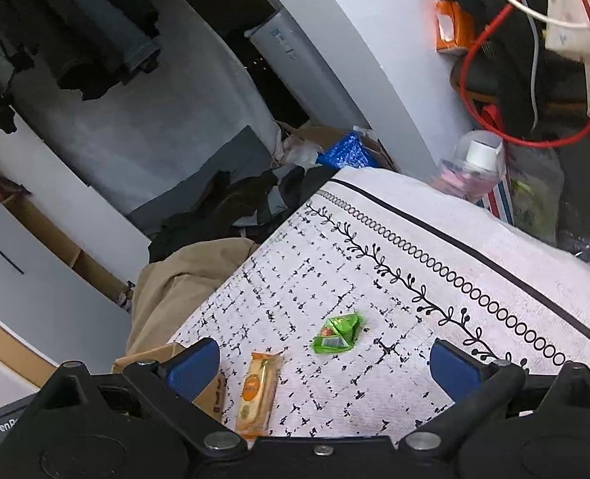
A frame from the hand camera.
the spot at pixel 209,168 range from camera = 1.88m
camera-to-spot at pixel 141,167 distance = 1.77m
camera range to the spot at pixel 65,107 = 1.45m
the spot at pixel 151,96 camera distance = 1.63m
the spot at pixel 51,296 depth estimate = 1.11m
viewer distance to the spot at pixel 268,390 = 0.33m
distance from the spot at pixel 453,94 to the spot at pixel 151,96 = 1.53m
